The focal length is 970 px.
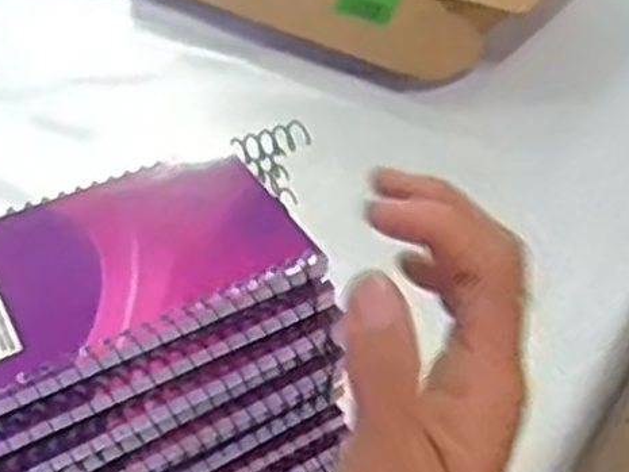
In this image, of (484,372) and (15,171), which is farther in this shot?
(15,171)

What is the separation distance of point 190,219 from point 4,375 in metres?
0.081

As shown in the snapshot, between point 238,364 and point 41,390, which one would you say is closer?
point 41,390

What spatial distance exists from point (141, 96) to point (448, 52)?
232 millimetres

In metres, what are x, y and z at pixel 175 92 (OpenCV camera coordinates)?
(-0.104, -0.107, 0.716)

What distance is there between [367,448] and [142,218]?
11.5 cm

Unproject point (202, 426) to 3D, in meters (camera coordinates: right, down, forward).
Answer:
(-0.037, 0.063, 0.321)

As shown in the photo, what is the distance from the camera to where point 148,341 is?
290 millimetres

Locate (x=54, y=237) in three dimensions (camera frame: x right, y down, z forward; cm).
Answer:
(-8.8, 0.0, 32.8)

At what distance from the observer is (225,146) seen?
0.637 metres

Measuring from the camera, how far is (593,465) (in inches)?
45.54

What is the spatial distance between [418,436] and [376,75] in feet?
1.442

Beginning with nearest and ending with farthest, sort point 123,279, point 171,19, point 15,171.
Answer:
point 123,279 < point 15,171 < point 171,19

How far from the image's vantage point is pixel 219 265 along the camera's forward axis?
0.313 metres

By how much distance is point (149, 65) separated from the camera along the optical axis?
29.65 inches

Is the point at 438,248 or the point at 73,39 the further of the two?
the point at 73,39

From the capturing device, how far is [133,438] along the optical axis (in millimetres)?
302

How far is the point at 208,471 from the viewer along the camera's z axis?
13.34 inches

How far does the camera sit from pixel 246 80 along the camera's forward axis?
70.0cm

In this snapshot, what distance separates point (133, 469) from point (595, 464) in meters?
0.949

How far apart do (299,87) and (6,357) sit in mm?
421

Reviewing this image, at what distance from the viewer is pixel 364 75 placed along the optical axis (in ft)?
2.225

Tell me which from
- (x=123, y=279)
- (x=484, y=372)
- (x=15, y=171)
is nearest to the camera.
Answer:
(x=484, y=372)
